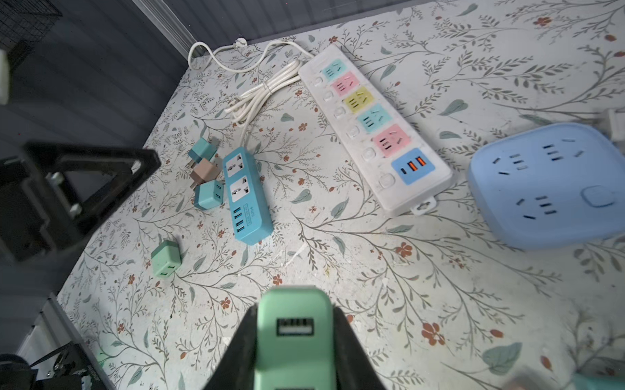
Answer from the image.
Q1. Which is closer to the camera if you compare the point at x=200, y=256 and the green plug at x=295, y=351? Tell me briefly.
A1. I'd say the green plug at x=295, y=351.

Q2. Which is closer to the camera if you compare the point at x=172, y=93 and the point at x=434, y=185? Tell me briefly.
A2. I'd say the point at x=434, y=185.

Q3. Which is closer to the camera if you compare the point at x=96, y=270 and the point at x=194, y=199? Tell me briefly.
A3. I'd say the point at x=194, y=199.

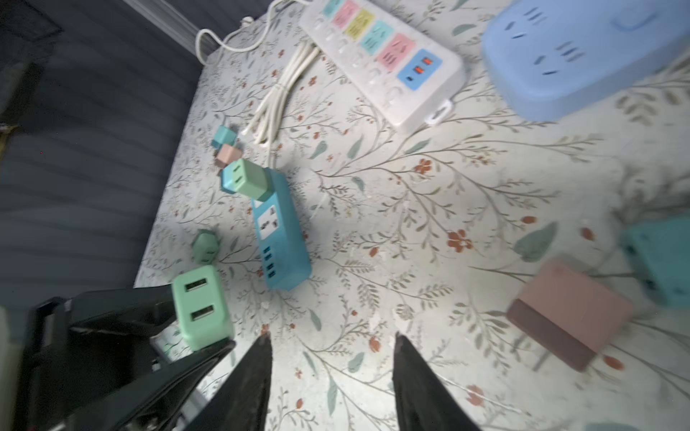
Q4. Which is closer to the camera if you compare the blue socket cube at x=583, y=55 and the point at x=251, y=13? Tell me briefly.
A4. I'd say the blue socket cube at x=583, y=55.

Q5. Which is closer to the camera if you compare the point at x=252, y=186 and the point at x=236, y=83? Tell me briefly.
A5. I'd say the point at x=252, y=186.

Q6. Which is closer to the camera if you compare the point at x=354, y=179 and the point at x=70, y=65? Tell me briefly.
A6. I'd say the point at x=354, y=179.

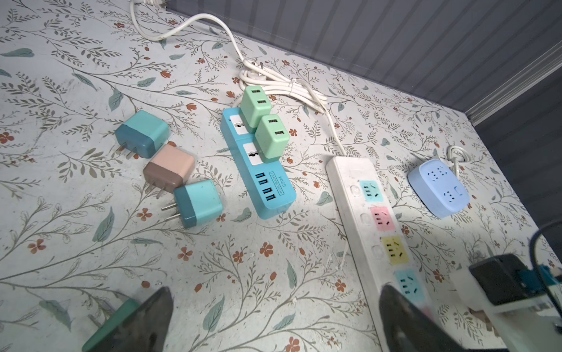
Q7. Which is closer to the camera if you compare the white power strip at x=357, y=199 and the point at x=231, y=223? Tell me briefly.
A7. I'd say the point at x=231, y=223.

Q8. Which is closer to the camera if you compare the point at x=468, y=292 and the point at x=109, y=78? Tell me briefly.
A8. I'd say the point at x=468, y=292.

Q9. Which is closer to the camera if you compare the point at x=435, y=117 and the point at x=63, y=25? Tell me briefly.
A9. I'd say the point at x=63, y=25.

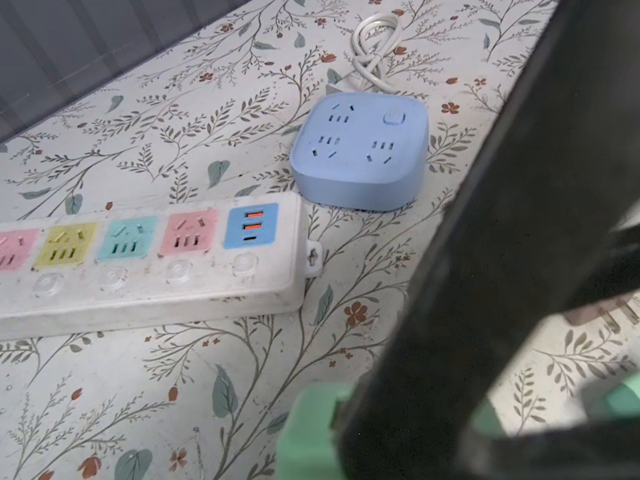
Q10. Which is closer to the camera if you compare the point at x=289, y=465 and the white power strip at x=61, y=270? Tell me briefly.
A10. I'd say the point at x=289, y=465.

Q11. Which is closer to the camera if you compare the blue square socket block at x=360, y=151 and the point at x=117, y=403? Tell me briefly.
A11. I'd say the point at x=117, y=403.

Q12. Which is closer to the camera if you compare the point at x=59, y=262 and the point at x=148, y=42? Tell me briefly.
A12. I'd say the point at x=59, y=262.

